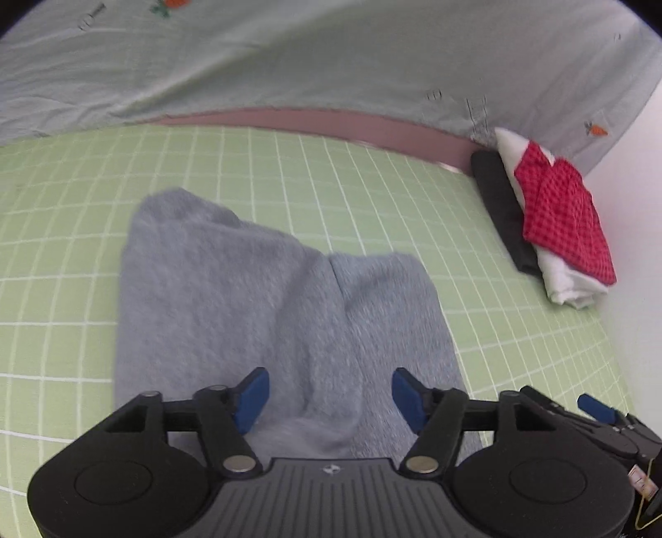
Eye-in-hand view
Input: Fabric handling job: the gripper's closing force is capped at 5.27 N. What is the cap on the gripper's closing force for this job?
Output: The closing force is capped at 5.27 N.
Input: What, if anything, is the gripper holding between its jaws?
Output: Nothing
Input: Say whether pixel (323, 240) is located less than 60 cm from the camera that shot this.
Output: yes
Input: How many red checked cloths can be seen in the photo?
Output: One
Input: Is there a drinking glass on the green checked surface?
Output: No
